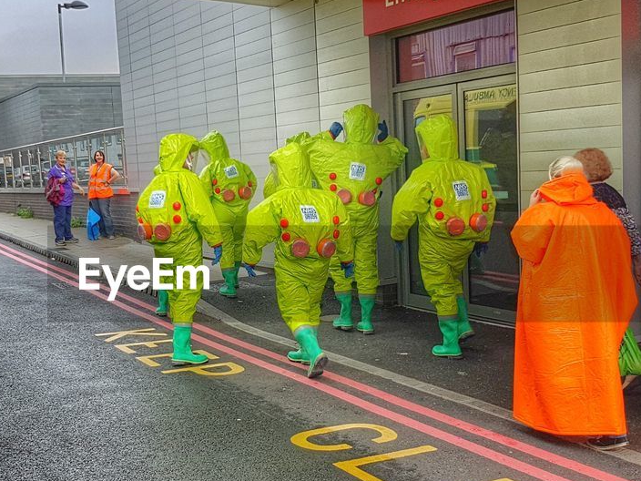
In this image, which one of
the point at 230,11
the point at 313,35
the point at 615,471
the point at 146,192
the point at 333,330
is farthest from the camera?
the point at 230,11

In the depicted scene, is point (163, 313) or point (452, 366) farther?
point (163, 313)

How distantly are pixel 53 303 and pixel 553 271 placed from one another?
735cm

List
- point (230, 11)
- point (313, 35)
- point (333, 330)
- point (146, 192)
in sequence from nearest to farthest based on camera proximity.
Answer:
point (146, 192), point (333, 330), point (313, 35), point (230, 11)

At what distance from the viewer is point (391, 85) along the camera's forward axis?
9909mm

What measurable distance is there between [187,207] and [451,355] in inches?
107

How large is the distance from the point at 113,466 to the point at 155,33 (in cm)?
1201

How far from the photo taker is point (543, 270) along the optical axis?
5.28 meters

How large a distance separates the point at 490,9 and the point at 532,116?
4.13 ft

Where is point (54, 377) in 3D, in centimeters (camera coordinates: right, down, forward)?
(-233, 120, 704)

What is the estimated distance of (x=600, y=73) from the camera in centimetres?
742

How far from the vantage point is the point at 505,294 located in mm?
8769

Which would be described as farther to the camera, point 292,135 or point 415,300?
point 292,135

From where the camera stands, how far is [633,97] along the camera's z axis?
7.24 meters

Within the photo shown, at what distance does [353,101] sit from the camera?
34.1ft

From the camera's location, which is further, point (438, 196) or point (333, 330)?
point (333, 330)

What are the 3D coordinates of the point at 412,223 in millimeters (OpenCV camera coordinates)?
(790, -144, 7447)

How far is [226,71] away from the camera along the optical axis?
13.2 metres

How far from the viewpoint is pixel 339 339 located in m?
8.45

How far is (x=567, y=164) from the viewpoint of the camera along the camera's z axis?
5295mm

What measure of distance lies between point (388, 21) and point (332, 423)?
537 cm

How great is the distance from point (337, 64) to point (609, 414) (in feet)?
21.4

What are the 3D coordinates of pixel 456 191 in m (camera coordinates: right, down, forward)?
(1.13, -0.41, 7.19)
